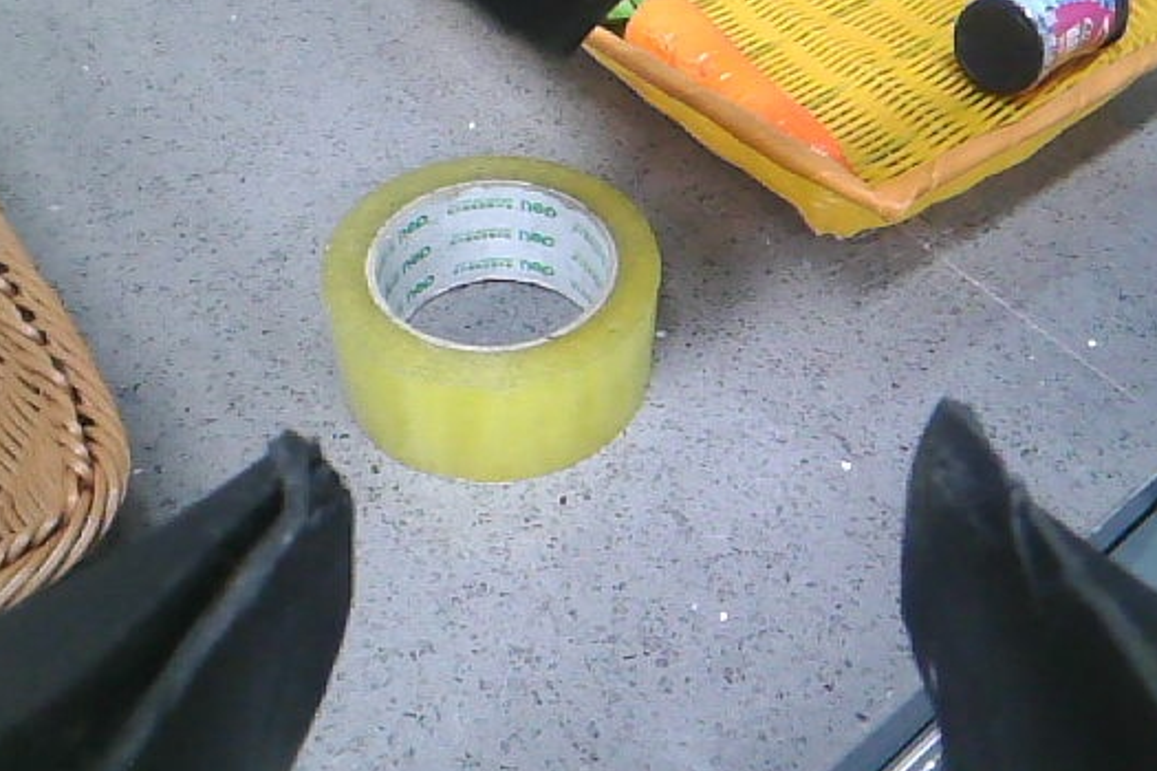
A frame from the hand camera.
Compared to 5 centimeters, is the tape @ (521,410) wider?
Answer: yes
